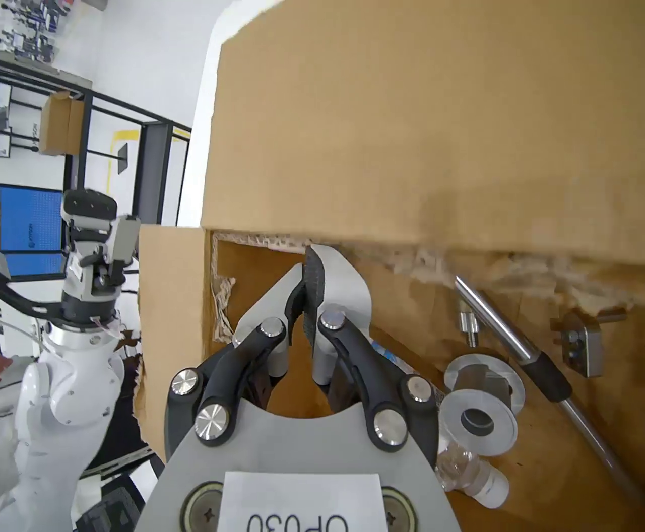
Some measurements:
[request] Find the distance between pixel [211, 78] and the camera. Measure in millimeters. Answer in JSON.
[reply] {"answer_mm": 402}
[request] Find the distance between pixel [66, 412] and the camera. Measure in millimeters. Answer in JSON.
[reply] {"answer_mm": 252}
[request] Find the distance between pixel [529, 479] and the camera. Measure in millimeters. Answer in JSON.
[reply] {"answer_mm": 178}
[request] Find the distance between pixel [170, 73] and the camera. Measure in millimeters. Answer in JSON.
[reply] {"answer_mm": 1853}
